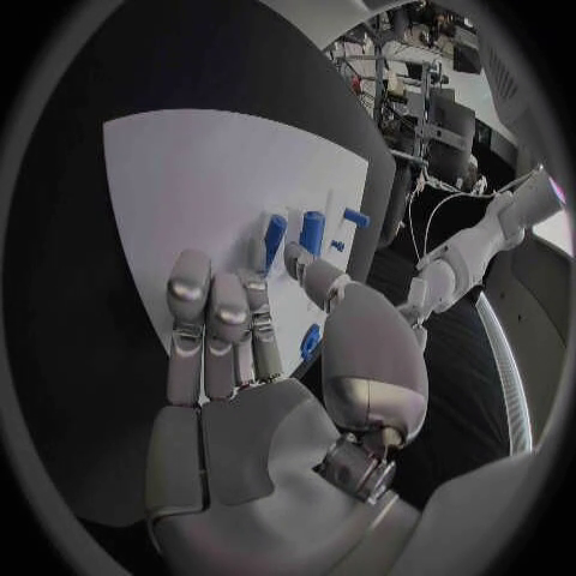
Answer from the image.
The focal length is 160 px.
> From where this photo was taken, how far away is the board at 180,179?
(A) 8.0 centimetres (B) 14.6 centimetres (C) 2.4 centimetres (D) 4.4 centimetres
(A)
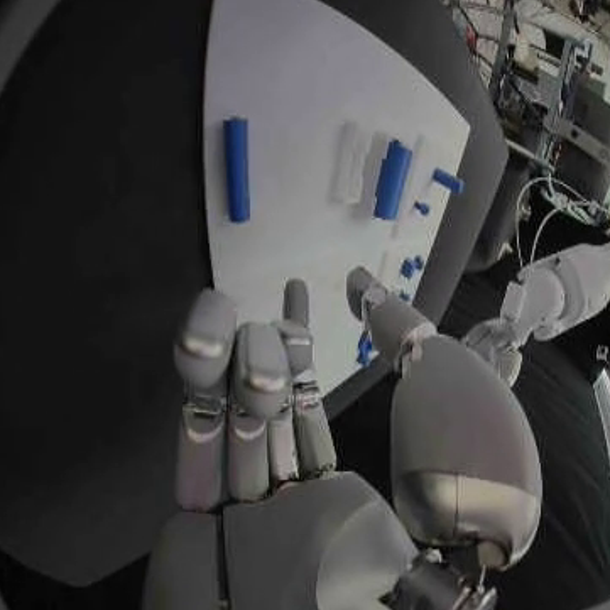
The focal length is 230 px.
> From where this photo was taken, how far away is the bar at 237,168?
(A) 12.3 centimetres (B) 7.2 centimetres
(A)
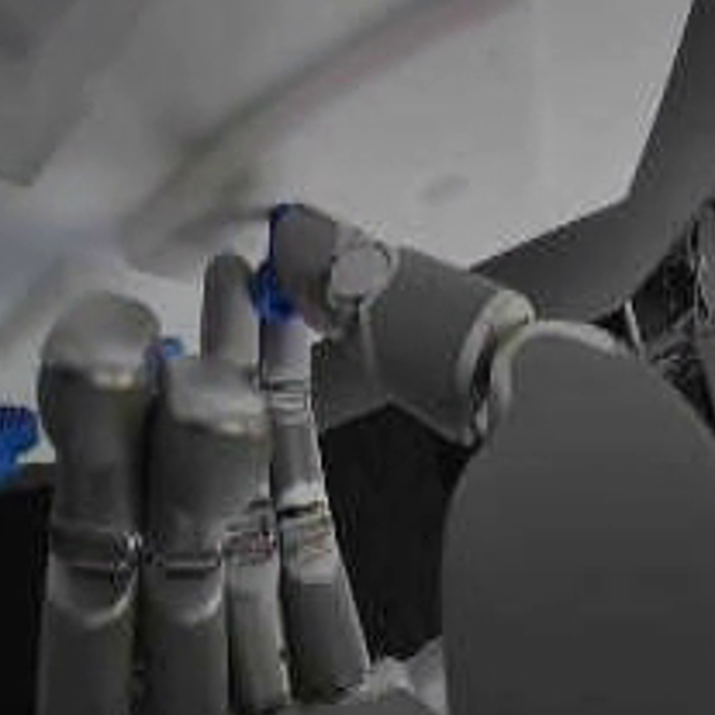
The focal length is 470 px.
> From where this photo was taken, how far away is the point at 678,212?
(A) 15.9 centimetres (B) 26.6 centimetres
(B)
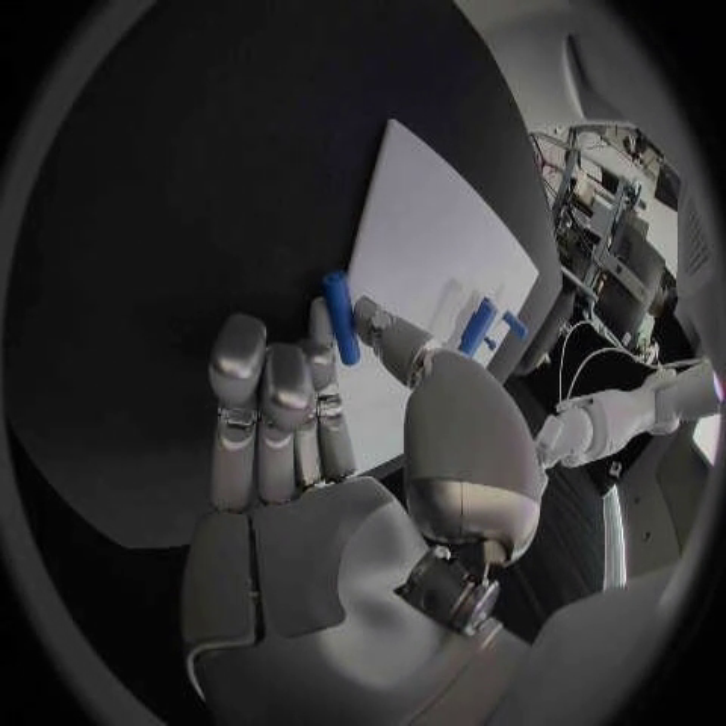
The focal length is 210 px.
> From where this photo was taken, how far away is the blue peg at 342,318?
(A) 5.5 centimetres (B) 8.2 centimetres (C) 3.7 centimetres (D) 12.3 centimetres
(D)
